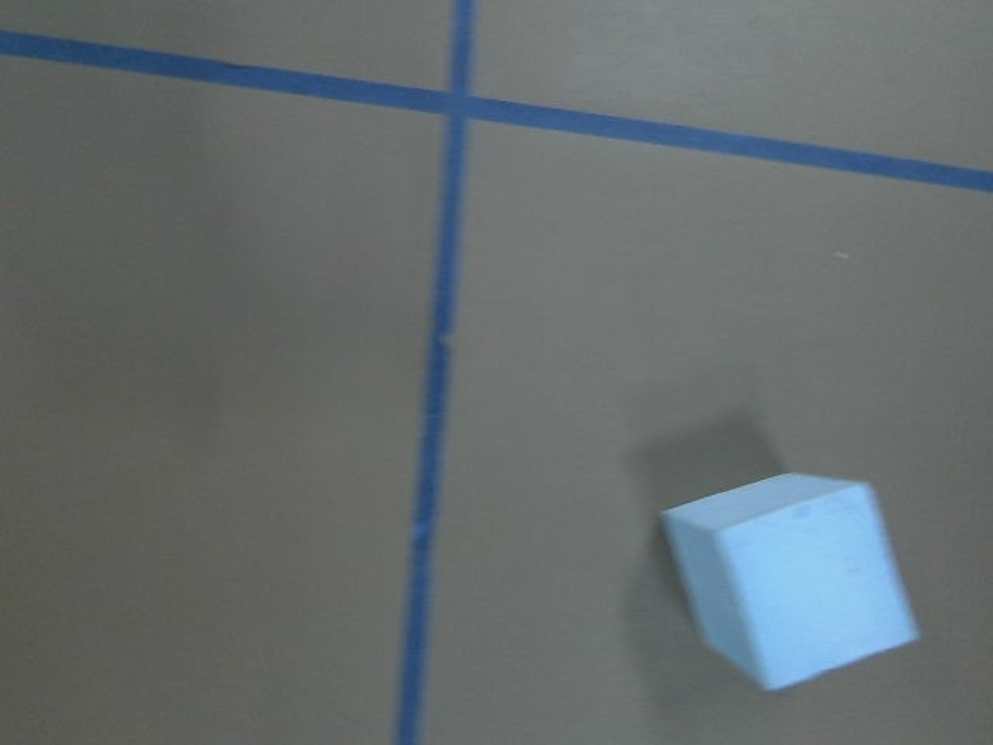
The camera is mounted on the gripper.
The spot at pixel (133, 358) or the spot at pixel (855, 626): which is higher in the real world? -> The spot at pixel (855, 626).
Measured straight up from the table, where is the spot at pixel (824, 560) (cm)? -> Around 6.2 cm.
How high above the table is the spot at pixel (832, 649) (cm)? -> Around 6.3 cm.
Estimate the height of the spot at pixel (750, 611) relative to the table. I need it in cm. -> Around 6.2 cm.
